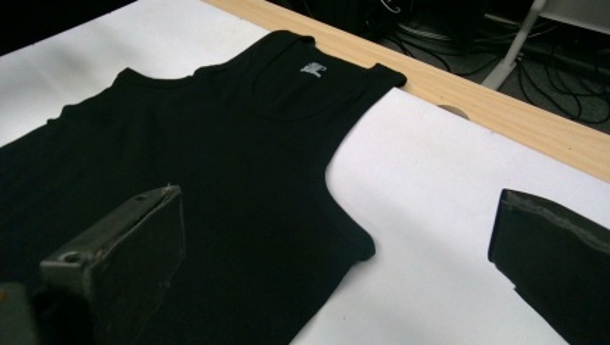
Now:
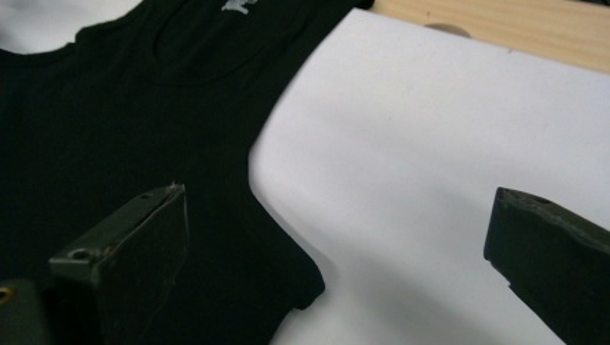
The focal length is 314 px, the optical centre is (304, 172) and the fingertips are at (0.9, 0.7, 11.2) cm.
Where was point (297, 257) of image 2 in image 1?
[359, 231]
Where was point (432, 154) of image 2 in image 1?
[441, 186]
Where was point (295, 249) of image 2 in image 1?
[356, 226]
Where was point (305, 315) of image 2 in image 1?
[364, 265]
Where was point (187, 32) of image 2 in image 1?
[276, 83]
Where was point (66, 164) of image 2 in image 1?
[194, 160]
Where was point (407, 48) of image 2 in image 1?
[428, 119]
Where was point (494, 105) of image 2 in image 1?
[480, 163]
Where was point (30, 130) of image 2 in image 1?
[164, 133]
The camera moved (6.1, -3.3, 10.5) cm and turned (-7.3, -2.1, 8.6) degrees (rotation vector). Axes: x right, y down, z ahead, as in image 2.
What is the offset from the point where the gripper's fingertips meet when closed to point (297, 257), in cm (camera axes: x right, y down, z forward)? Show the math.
In image 1: (359, 231)
Lens distortion: small
With the camera's turn undone = (359, 231) rotated by (7.3, 2.1, -8.6) degrees = (375, 181)
Parallax in x = 375 - 297 = 78 px
Pixels from centre = 375 - 304 = 71 px
Depth = (focal length * move right - pixels from centre * move ahead) / parallax = (314 * 6.1 - 71 * 10.5) / 78 = (1915.4 - 745.5) / 78 = 1169.9 / 78 = 15.0 cm
Right of the camera = (x - centre x) * depth / focal length = (297 - 304) * 15.0 / 314 = -0.3 cm
Down from the camera = (y - centre y) * depth / focal length = (257 - 172) * 15.0 / 314 = 4.1 cm
From the fingertips = (right, down, depth) - fingertips = (-0.3, 4.1, 15.0) - (0.9, 0.7, 11.2) = (-1.2, 3.4, 3.8) cm
Between the fingers? no
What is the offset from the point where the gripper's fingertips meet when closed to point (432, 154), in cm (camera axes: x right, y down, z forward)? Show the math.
In image 1: (441, 186)
Lens distortion: small
With the camera's turn undone = (441, 186) rotated by (7.3, 2.1, -8.6) degrees = (453, 124)
Parallax in y = 124 - 154 = -30 px
Pixels from centre = 124 - 172 = -48 px
Depth = (focal length * move down - pixels from centre * move ahead) / parallax = (314 * (-3.3) - (-48) * 10.5) / (-30) = (-1036.2 - (-504)) / (-30) = -532.2 / (-30) = 17.7 cm
Right of the camera = (x - centre x) * depth / focal length = (432 - 304) * 17.7 / 314 = 7.2 cm
Down from the camera = (y - centre y) * depth / focal length = (154 - 172) * 17.7 / 314 = -1.0 cm
From the fingertips = (right, down, depth) - fingertips = (7.2, -1.0, 17.7) - (0.9, 0.7, 11.2) = (6.3, -1.7, 6.5) cm
Between the fingers? no
